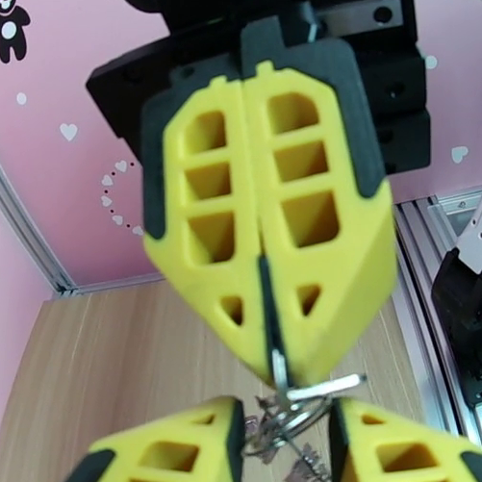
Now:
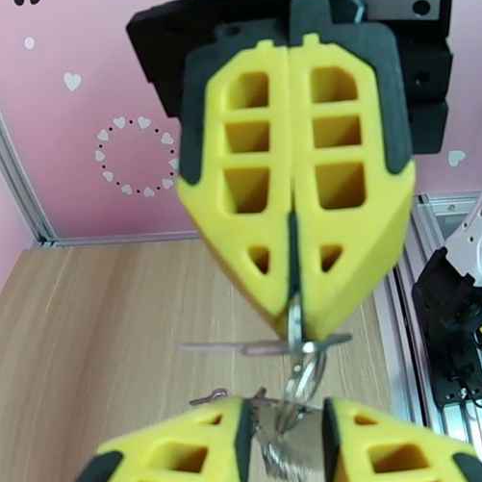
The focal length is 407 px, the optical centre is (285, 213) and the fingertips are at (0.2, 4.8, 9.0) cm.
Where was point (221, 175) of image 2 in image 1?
[186, 225]
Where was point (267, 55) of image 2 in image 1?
[221, 92]
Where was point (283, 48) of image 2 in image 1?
[236, 82]
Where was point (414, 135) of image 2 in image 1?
[385, 152]
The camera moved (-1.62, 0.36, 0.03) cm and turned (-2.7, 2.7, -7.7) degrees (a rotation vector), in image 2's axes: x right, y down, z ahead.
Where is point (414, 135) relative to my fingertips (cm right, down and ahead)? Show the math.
Same point in image 1: (385, 152)
Lens distortion: too large to triangulate
Depth by eye ≈ 14.1 cm
Right of the camera ≈ 4.7 cm
Down from the camera ≈ -2.9 cm
From the fingertips = (right, down, depth) - fingertips = (4.7, -2.9, 14.1) - (0.2, 4.8, 9.0) = (4.5, -7.7, 5.1) cm
Would the fingertips close on that exact spot? no
